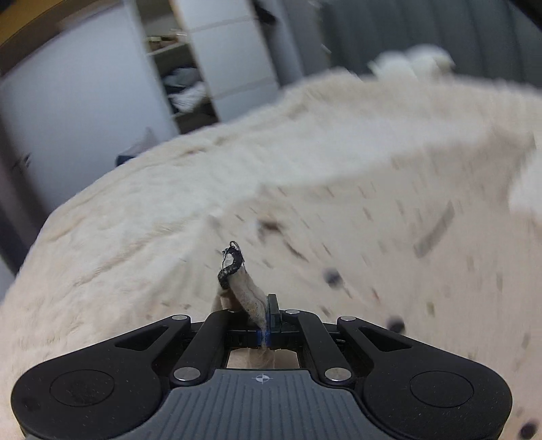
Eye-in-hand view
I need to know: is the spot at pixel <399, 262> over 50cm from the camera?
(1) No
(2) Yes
(1) No
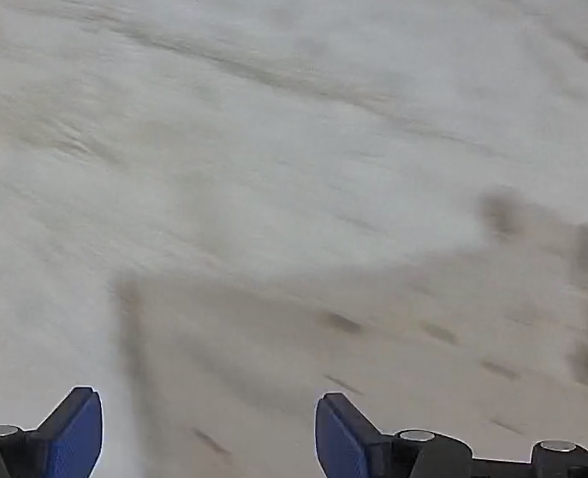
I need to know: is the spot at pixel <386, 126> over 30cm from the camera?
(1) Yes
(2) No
(1) Yes
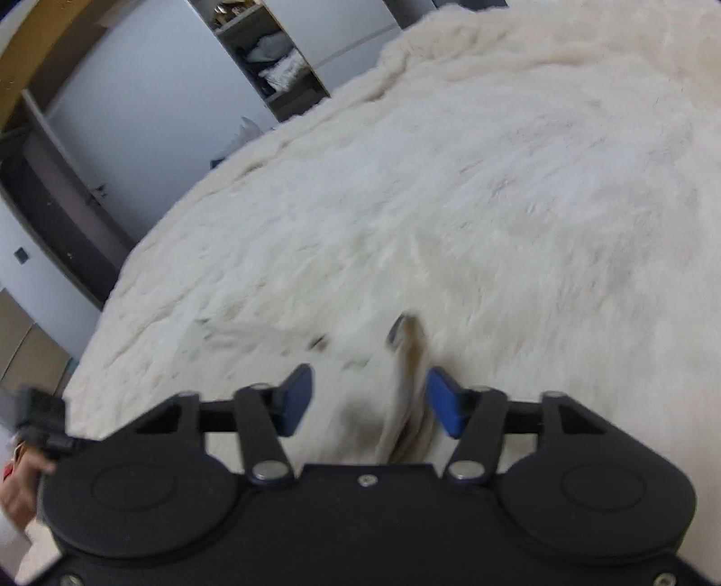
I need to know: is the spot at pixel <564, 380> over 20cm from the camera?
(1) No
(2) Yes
(1) No
